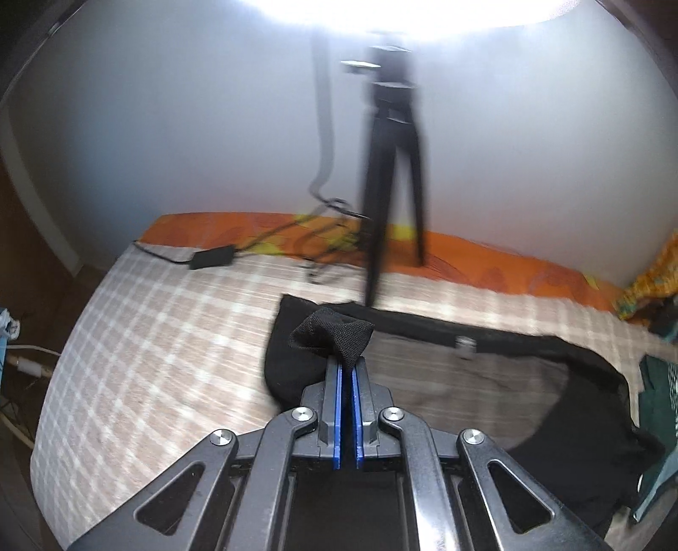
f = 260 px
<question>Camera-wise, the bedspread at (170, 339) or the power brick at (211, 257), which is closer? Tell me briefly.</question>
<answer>The bedspread, by the look of it.</answer>
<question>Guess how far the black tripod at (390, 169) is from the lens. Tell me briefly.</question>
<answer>Maybe 16.7cm.</answer>
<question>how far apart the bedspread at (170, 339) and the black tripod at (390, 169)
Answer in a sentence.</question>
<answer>It's about 26.9cm.</answer>
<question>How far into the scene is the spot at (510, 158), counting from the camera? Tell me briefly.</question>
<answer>19.5cm, roughly.</answer>
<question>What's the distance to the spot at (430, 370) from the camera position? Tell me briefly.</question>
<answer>Close to 19.5cm.</answer>
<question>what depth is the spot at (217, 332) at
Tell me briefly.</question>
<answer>24.2cm.</answer>
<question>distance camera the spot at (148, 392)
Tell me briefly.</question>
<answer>Around 20.6cm.</answer>
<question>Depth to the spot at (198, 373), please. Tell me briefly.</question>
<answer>Approximately 21.7cm.</answer>
